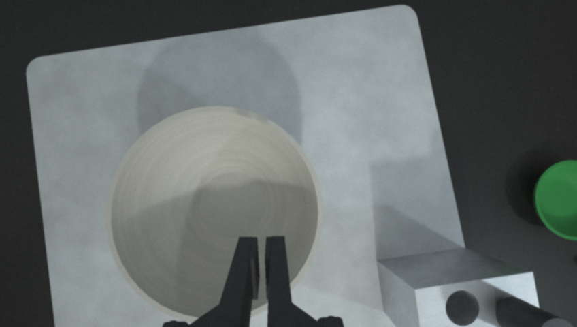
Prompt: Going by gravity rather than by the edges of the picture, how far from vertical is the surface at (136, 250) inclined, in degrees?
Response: 11 degrees

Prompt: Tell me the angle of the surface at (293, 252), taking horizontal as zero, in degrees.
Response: 68 degrees

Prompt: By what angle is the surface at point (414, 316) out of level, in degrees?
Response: 90 degrees

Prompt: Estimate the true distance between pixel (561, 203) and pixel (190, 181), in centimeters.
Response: 37.7 cm

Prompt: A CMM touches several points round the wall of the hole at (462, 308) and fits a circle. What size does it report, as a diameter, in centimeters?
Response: 2.5 cm

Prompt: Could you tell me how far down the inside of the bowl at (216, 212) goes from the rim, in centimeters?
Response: 7.5 cm

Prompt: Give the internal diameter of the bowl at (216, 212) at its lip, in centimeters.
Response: 14.9 cm

